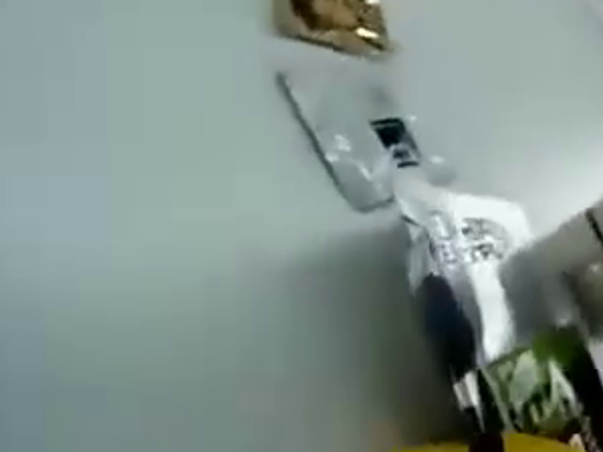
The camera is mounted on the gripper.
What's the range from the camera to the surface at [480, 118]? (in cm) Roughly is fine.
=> around 21 cm
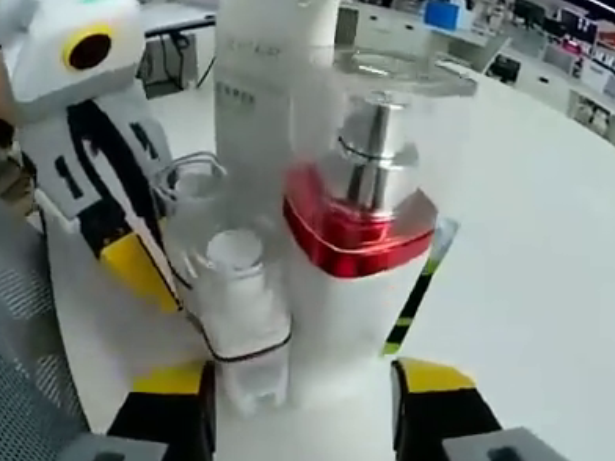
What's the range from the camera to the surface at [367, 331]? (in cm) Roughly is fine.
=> around 11 cm
